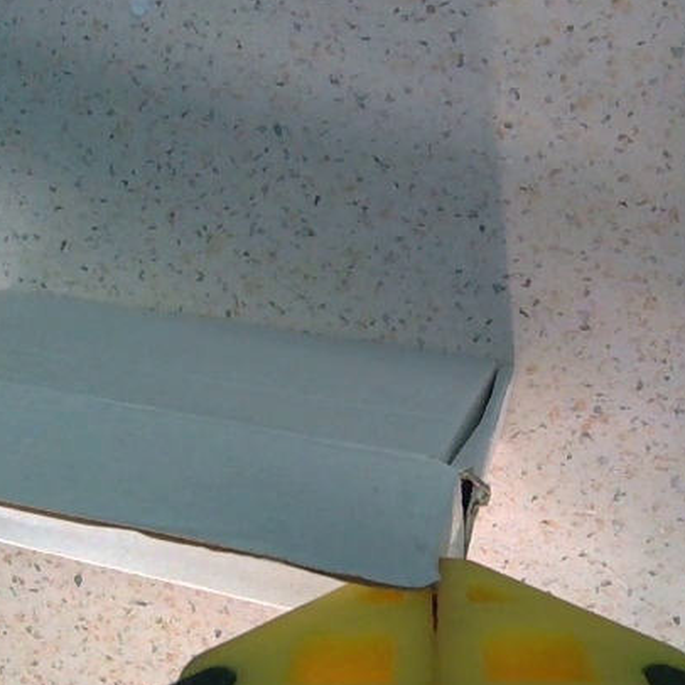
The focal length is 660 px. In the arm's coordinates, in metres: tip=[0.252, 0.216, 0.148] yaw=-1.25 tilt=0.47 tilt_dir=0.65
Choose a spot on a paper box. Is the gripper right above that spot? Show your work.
Paper box: pixel (174, 429)
Where the gripper would land: (500, 442)
Offset right in the picture ≈ -0.041 m
Offset up in the picture ≈ 0.023 m
Picture right, in the arm's axes = (cos(yaw), sin(yaw)) = (cos(-1.25), sin(-1.25)) = (0.315, -0.949)
Picture up, in the arm's axes = (-sin(yaw), cos(yaw)) = (0.949, 0.315)
Move = offset right * picture right + offset up * picture up = -0.041 * (0.315, -0.949) + 0.023 * (0.949, 0.315) = (0.009, 0.046) m
Goal = tip + move = (0.252, 0.216) + (0.009, 0.046) = (0.261, 0.262) m
Length of the move = sqrt(0.009^2 + 0.046^2) = 0.047 m
Lined up (within 0.02 m)? 0.047 >= 0.02, so no
